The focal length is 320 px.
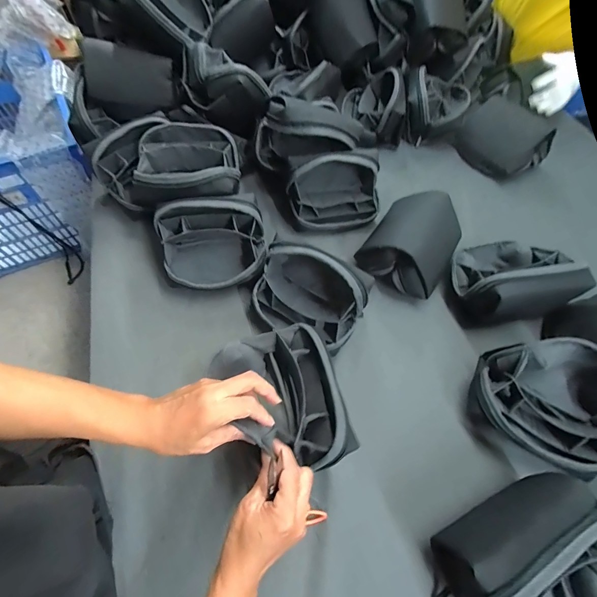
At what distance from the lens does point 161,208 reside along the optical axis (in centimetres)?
50.4

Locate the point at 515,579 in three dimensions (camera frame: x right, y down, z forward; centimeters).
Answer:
(19.8, 25.7, 29.0)

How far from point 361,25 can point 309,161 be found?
50.5 centimetres

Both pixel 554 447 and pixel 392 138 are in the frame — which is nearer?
pixel 554 447

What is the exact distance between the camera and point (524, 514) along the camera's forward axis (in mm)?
336

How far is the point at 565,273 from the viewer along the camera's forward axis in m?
0.461

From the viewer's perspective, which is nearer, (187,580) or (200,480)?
(187,580)

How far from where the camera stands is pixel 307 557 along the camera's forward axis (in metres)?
0.380

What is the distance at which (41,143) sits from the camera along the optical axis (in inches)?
48.69

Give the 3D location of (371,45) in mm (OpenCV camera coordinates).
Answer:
(174, -600, 753)

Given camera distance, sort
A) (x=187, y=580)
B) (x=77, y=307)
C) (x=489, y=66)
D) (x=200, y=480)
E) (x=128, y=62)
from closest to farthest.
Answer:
(x=187, y=580) < (x=200, y=480) < (x=128, y=62) < (x=489, y=66) < (x=77, y=307)

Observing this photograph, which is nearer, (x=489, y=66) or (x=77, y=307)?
(x=489, y=66)

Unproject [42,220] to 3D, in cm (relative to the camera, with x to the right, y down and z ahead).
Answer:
(-121.7, -37.1, 151.2)

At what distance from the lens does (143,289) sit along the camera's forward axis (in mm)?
585

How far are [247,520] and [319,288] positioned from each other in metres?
0.315

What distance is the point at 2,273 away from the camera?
5.414 feet

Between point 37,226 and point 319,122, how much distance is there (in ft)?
5.363

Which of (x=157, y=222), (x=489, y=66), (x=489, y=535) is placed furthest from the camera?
(x=489, y=66)

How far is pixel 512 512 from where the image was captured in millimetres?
345

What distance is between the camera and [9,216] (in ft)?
4.711

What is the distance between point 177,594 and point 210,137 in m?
0.660

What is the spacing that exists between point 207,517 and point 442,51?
1072 mm

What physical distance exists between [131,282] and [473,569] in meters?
0.624
